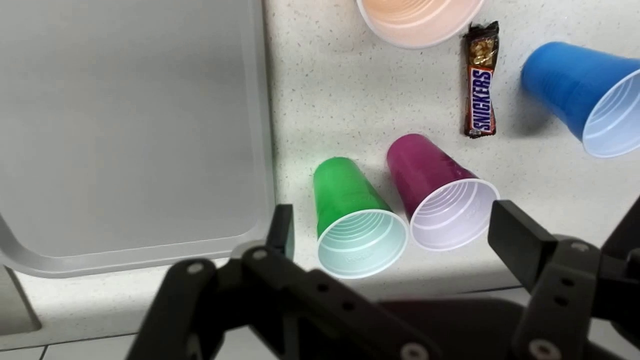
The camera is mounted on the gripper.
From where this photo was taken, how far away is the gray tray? 0.361 m.
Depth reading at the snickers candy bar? 0.361 m.
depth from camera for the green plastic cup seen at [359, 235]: 0.407 m.
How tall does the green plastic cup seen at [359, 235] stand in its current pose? 0.118 m.
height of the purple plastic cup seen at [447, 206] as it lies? 0.119 m.
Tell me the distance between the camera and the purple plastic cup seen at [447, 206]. 0.407 m.
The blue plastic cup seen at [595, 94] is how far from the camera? 0.313 m.
